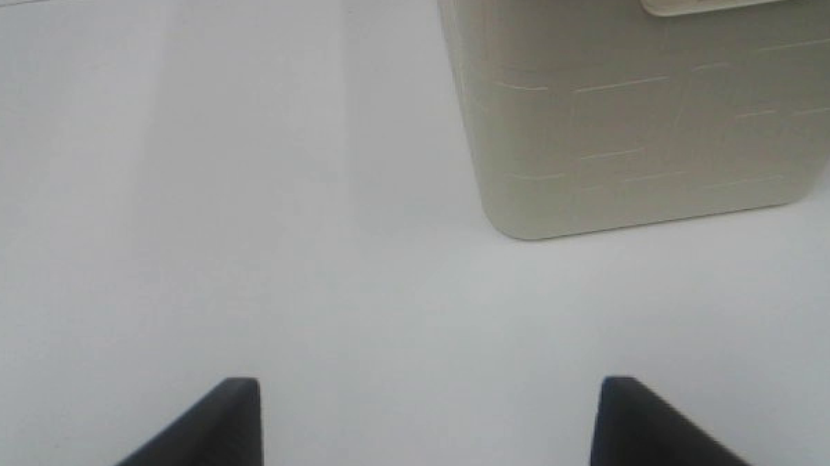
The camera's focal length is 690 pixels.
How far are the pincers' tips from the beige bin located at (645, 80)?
26.3 cm
